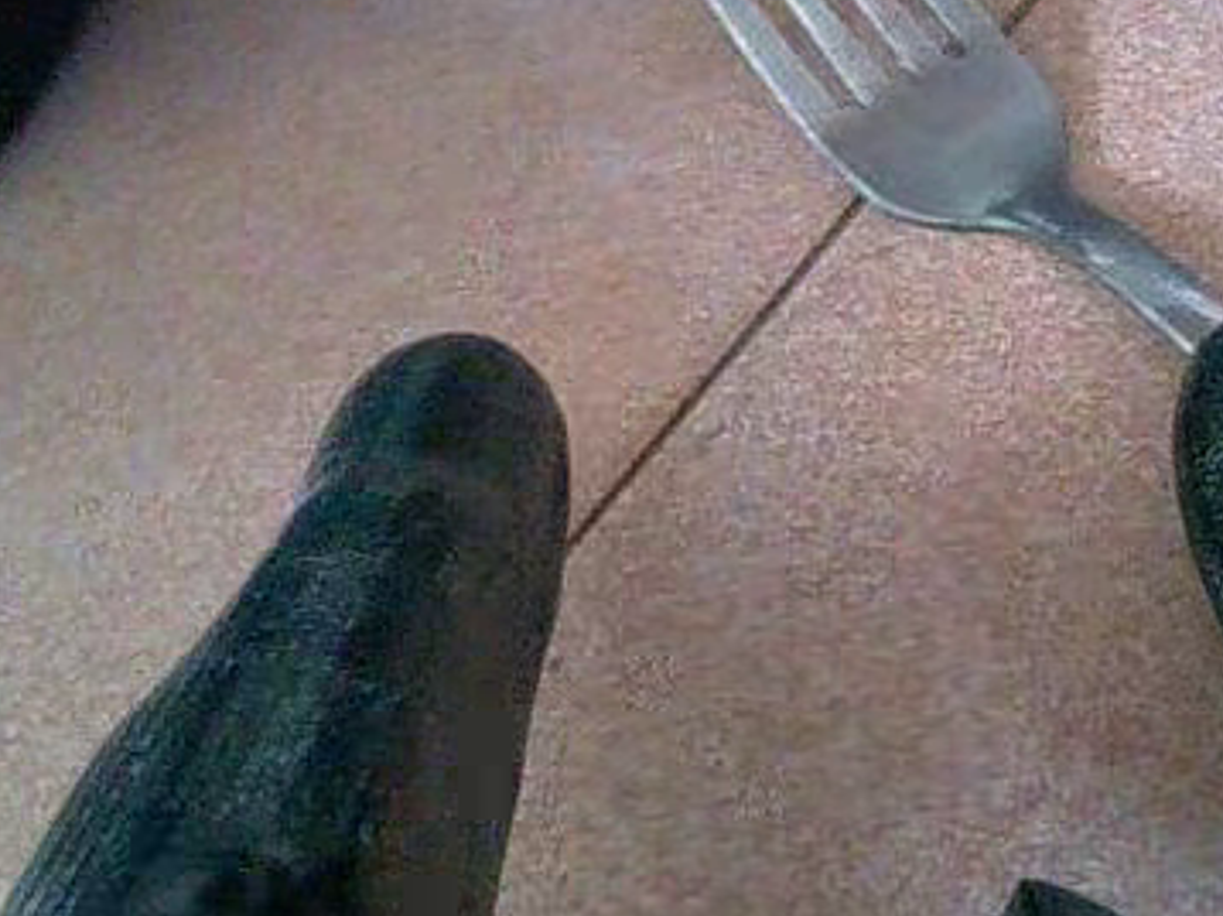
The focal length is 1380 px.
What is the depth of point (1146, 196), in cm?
12.8
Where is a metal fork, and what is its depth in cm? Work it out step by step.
Position in the image: (927, 107)
Opposite edges: (816, 141), (977, 3)
Apparent size = √((977 - 816)² + (141 - 3)²) = 212 px
True size ≈ 2.4 cm
Distance from the camera = focal length · true size / apparent size = 1380 · 2.4 / 212 = 15.6 cm
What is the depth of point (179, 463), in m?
0.15
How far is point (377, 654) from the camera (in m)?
0.07
